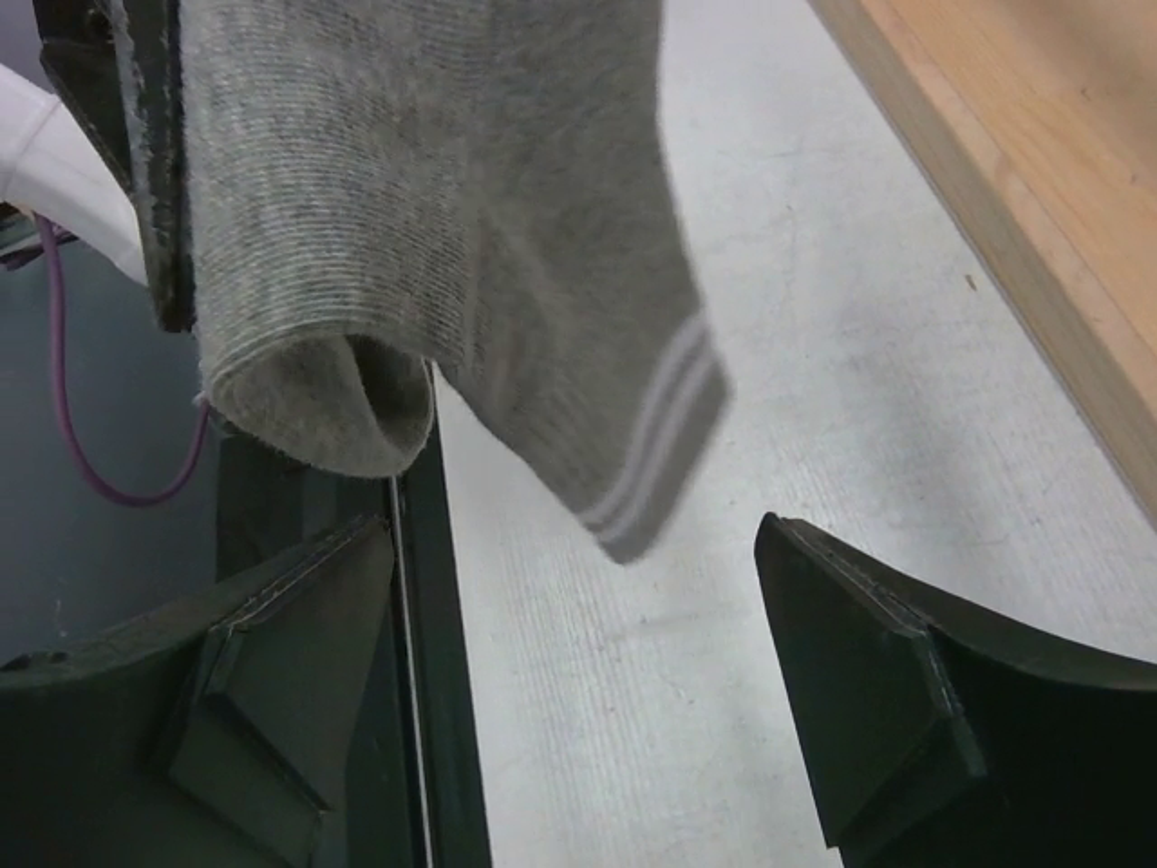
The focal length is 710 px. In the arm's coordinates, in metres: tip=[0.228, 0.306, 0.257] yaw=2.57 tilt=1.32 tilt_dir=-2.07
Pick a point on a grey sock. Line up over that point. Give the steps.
Grey sock: pixel (427, 179)
Spot straight below the gripper: (560, 521)
Offset right in the picture: about 0.006 m (as if seen from straight overhead; perspective puts the point's pixel left of the landing spot)
Offset up in the picture: about 0.020 m
Picture right, in the arm's axes = (cos(yaw), sin(yaw)) = (cos(2.57), sin(2.57)) = (-0.841, 0.541)
Picture up, in the arm's axes = (-sin(yaw), cos(yaw)) = (-0.541, -0.841)
Move = offset right * picture right + offset up * picture up = 0.006 * (-0.841, 0.541) + 0.020 * (-0.541, -0.841) = (-0.016, -0.014) m
Goal = tip + move = (0.228, 0.306) + (-0.016, -0.014) = (0.212, 0.292) m
Distance to move = sqrt((-0.016)^2 + (-0.014)^2) = 0.021 m
Already lined up (within 0.02 m)? 0.021 >= 0.02, so no
